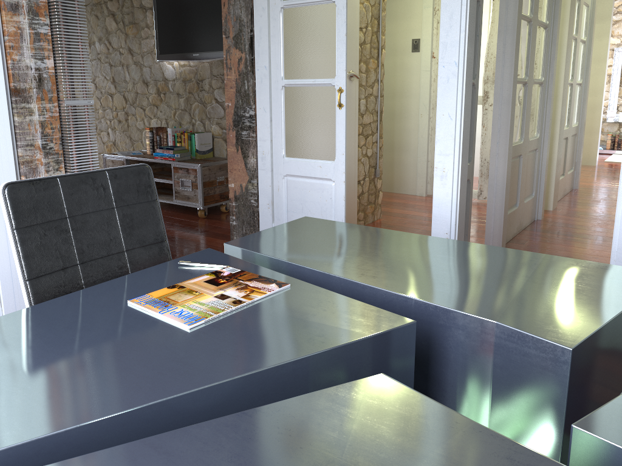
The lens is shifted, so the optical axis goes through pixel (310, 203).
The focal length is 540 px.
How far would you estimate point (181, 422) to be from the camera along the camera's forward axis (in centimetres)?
85

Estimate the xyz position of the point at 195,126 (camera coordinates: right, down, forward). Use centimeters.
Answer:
(-114, -76, 535)

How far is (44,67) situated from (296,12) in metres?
1.53

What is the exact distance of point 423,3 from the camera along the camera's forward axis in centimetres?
542

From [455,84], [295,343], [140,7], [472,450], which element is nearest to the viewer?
[472,450]

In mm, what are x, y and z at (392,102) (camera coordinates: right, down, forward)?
(881, -1088, 5802)

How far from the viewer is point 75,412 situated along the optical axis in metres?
0.80

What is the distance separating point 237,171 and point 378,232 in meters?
1.82

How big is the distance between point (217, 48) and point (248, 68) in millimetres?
1696

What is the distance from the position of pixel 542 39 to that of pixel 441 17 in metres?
2.27

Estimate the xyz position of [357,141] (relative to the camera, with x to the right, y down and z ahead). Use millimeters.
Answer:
(366, -488, 4237)

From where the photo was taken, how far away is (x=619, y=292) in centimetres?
125

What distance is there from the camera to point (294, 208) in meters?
3.23

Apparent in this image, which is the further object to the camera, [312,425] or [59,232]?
[59,232]

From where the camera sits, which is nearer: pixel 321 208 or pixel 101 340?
pixel 101 340

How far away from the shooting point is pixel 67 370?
36.1 inches

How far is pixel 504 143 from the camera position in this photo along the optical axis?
360 cm

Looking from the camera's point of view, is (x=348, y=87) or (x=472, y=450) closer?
(x=472, y=450)

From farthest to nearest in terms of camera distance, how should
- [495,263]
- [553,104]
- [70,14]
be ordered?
[553,104], [70,14], [495,263]

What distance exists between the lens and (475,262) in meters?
1.47

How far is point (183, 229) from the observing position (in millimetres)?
4449

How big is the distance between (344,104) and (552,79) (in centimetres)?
246

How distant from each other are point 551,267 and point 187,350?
979 mm
